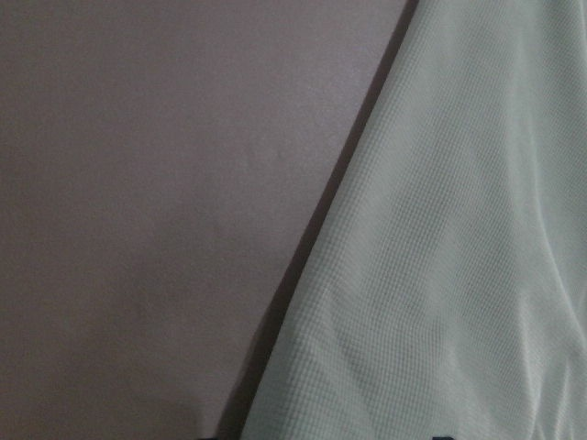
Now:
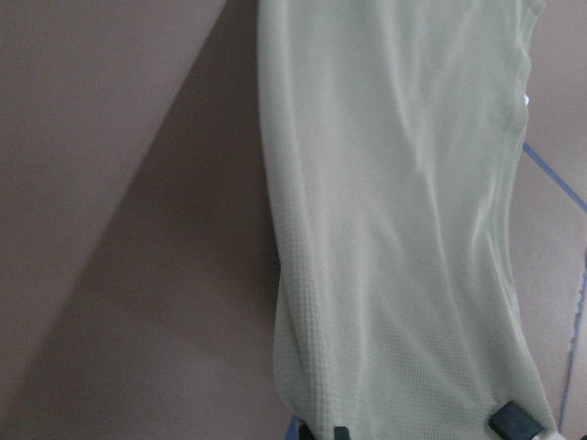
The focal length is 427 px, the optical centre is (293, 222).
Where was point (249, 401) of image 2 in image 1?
out of view
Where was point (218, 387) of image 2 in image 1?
out of view
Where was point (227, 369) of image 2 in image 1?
out of view
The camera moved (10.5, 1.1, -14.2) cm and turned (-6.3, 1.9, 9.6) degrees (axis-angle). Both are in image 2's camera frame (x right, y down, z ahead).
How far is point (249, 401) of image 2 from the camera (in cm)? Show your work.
Match in image 1: out of view, so can't triangulate
Depth by eye ≈ 28.9 cm
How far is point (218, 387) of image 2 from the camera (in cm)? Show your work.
Match in image 1: out of view, so can't triangulate
Depth by eye ≈ 27.8 cm
